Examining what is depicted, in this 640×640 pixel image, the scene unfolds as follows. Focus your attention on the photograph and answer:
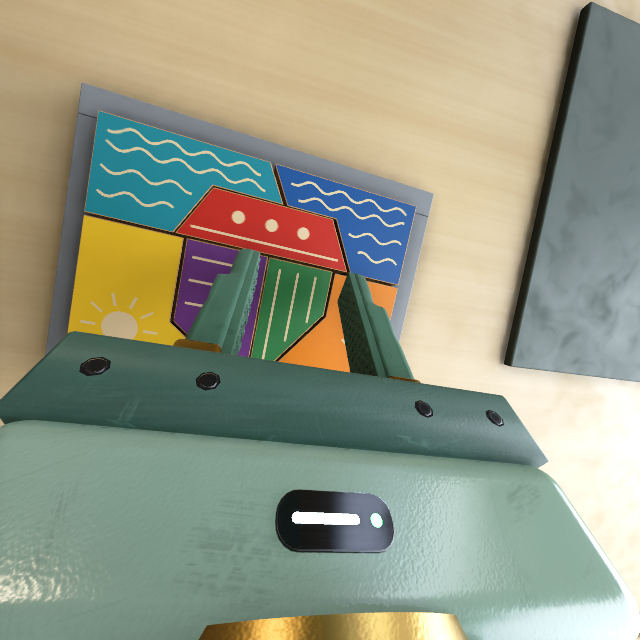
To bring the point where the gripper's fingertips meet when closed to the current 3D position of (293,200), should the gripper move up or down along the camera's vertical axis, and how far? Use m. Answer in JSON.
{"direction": "up", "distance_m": 0.047}

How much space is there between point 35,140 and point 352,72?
19.9 centimetres

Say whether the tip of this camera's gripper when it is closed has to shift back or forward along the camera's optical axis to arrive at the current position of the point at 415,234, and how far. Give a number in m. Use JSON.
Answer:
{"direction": "forward", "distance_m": 0.040}

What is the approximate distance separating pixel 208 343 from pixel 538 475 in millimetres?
86

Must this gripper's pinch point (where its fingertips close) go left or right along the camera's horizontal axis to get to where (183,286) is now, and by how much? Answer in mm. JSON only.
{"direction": "left", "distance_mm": 67}

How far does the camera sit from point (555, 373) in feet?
0.81

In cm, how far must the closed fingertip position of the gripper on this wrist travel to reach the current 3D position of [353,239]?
4.6

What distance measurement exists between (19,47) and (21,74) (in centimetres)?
1.4

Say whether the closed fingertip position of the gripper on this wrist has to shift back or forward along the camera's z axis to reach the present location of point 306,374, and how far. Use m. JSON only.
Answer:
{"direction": "back", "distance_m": 0.084}

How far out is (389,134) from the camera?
197 mm

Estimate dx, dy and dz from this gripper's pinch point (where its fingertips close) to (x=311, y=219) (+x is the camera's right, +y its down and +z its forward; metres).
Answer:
(0.005, -0.037, 0.015)

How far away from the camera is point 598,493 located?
275 mm

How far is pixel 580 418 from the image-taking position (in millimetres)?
260

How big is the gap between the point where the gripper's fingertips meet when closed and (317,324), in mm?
36

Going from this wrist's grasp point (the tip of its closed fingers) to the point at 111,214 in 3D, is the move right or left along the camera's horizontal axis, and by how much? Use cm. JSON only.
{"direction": "left", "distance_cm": 10.0}

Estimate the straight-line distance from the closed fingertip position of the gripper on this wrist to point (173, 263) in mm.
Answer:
72

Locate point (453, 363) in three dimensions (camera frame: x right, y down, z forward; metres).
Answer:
(0.110, 0.036, 0.228)

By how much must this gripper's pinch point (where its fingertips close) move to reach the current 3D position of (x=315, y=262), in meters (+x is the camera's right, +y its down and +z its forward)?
(0.007, -0.012, 0.018)

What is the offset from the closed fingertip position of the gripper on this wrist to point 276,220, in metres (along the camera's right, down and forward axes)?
(-0.015, -0.035, 0.011)

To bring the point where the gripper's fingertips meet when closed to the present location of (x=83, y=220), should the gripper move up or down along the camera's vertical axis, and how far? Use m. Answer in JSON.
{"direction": "up", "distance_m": 0.029}
